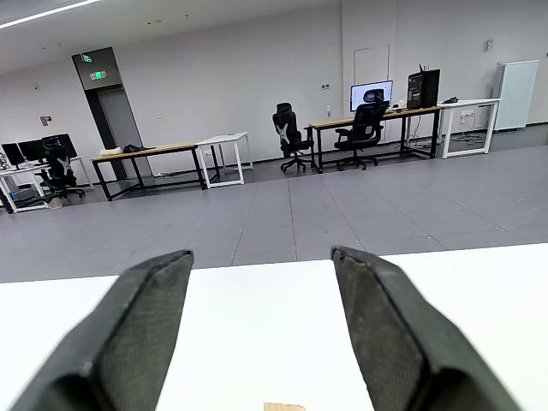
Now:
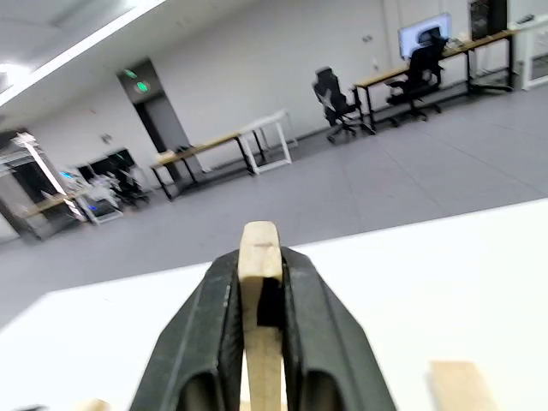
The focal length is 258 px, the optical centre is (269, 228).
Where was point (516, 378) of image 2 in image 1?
out of view
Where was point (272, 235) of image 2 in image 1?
moved
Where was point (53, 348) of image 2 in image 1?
out of view
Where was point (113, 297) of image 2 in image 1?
out of view
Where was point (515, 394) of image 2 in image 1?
out of view
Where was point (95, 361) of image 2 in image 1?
out of view
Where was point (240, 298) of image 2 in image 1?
on the gripper
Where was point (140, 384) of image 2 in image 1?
on the gripper
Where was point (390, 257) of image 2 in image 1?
[274, 286]
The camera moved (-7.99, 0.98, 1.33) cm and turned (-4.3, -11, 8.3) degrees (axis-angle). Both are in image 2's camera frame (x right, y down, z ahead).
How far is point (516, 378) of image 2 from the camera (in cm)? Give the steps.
Match in image 1: out of view, so can't triangulate
Depth by eye ≈ 20.4 cm
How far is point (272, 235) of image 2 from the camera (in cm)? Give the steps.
Match in image 1: it moved, so can't triangulate
Depth by eye ≈ 9.1 cm
